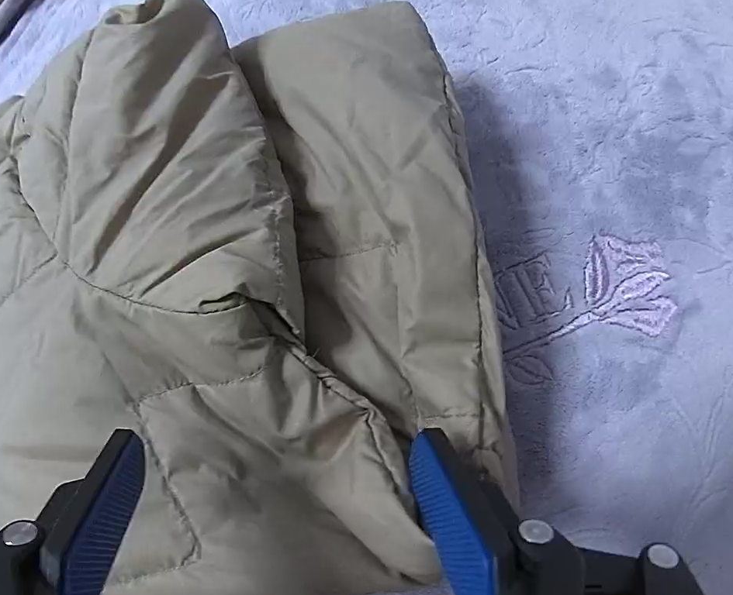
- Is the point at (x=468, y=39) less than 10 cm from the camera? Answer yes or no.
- no
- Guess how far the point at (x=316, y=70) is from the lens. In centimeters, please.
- I'd estimate 17.2 cm.
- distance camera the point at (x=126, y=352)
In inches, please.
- I'd say 5.3 in.
